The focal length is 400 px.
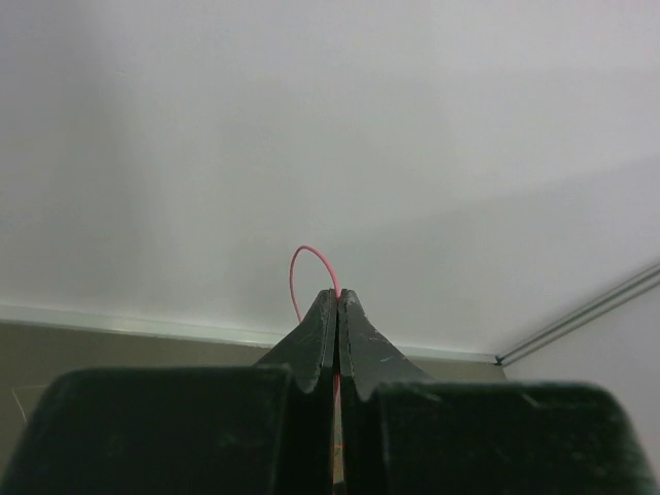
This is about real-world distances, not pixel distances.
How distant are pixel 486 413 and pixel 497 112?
1.590 ft

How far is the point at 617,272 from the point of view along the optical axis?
2.715 ft

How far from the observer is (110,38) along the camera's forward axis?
1.070ft

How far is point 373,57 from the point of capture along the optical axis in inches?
14.88

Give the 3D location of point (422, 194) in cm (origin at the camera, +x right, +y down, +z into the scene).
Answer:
(11.6, -7.2, 53.8)

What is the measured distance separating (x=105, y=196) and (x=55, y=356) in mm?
262

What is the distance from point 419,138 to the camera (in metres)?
0.464

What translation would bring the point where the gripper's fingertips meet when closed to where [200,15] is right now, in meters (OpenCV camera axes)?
(-0.111, -0.209, 0.176)

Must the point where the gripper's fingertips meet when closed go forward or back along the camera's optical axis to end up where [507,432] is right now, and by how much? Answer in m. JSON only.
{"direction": "back", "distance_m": 0.119}

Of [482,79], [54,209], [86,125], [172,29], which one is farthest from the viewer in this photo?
[54,209]

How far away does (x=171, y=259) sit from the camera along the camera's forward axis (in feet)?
1.821

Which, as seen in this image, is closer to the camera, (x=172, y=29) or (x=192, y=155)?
(x=172, y=29)

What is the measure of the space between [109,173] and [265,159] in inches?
6.56

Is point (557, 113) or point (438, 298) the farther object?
point (438, 298)

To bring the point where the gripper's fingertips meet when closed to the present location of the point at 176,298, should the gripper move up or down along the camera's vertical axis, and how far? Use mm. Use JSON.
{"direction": "down", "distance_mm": 60}

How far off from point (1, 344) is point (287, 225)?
1.342 feet

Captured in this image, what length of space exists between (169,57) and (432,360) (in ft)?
2.674

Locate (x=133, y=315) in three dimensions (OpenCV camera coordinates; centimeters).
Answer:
(-32.3, 10.7, 64.0)

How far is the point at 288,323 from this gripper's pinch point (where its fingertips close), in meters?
0.621

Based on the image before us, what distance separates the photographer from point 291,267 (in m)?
0.595

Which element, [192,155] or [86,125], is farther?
[192,155]

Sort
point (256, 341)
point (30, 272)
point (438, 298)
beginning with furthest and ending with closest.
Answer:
point (438, 298) > point (256, 341) > point (30, 272)

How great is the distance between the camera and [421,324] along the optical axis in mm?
852

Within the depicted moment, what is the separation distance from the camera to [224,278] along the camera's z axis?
611mm

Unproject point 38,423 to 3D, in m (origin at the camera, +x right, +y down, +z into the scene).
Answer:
(-0.024, 0.014, 0.032)

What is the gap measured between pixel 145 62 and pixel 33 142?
0.146 metres

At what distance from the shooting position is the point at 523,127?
47.6 centimetres
